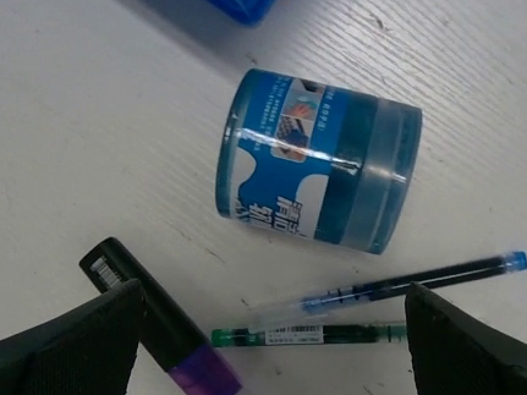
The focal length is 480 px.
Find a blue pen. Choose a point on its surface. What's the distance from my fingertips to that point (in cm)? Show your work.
Where the fingertips would meet: pixel (273, 291), depth ≈ 14.9 cm
Blue pen: pixel (270, 317), depth ≈ 25.2 cm
Forward = object depth - fingertip depth = 25.2 - 14.9 = 10.3 cm
Right of the fingertips ≈ -0.6 cm
Down from the fingertips ≈ 2.5 cm
Distance = √(forward² + right² + down²) = √(10.3² + (-0.6)² + 2.5²) = 10.6 cm
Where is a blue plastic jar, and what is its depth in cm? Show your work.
Pixel: (316, 163)
Edges: (222, 138), (409, 183)
Span in pixels = √((409 - 222)² + (183 - 138)²) = 192 px
Real span ≈ 7.0 cm
Depth = focal length · real span / span in pixels = 480 · 7.0 / 192 = 17.5 cm
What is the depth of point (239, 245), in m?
0.246
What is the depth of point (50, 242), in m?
0.255
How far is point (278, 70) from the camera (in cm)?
22.9
